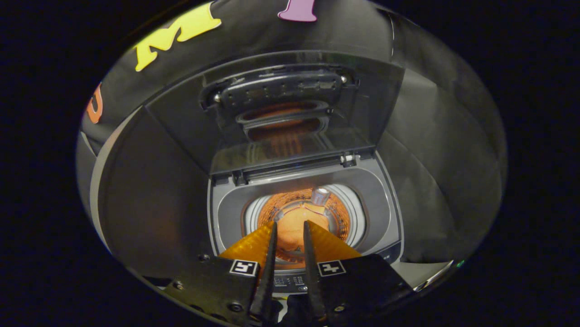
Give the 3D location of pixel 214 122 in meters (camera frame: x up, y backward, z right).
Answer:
(0.064, -0.164, -0.105)

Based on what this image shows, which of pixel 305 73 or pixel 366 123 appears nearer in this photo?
pixel 305 73

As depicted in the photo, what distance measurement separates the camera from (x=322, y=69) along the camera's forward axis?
0.128m

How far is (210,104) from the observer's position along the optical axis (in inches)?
5.44

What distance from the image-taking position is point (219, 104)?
0.141 m

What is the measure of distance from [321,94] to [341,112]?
0.175 ft

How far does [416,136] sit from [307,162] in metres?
0.463

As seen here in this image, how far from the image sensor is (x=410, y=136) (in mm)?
419

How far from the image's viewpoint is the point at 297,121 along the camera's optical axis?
0.628 feet

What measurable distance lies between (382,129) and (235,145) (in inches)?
10.56

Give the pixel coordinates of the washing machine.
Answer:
(303,218)

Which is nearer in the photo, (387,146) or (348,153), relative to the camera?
(348,153)

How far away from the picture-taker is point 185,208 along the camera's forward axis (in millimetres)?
203

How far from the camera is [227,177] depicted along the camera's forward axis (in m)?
0.282

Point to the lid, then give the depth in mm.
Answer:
[290, 113], 175 mm

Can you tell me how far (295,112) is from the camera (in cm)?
17.4

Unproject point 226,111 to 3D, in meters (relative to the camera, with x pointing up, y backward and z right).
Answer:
(0.074, -0.152, -0.082)

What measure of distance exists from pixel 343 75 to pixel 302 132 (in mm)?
115

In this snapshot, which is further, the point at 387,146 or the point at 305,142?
the point at 387,146
